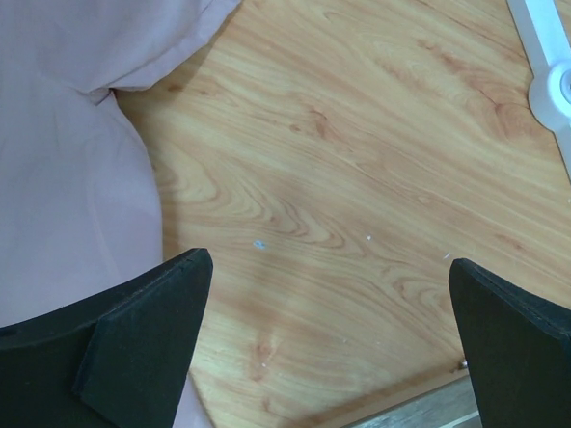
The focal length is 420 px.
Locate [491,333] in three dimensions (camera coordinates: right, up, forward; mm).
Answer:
(54, -31, 104)

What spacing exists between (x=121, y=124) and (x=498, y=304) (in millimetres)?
241

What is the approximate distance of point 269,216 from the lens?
0.313 metres

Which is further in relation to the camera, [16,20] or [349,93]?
[349,93]

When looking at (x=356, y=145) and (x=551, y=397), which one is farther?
(x=356, y=145)

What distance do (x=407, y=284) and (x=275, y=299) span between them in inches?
3.95

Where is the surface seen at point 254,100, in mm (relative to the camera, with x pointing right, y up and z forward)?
(-24, 88, 328)

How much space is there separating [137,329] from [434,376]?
26.4 cm

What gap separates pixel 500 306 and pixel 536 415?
0.026 m

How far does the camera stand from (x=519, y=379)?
8.8 cm

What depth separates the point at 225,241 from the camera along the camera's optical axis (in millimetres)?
308

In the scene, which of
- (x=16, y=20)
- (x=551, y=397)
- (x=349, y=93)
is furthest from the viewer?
(x=349, y=93)

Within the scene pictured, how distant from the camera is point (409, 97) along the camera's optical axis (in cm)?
33.8

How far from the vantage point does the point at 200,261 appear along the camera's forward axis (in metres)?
0.144

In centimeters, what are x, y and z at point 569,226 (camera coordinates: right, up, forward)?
(24.0, -1.0, 32.7)

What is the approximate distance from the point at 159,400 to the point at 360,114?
0.271m

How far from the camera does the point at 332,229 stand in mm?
314

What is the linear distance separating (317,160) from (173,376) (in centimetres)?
22.7

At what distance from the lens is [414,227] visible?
0.319 meters

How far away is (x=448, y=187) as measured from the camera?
32.6 cm

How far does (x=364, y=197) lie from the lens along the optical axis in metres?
0.320

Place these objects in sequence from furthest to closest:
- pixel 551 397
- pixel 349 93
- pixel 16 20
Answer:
pixel 349 93
pixel 16 20
pixel 551 397

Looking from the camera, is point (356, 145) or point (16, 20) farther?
point (356, 145)
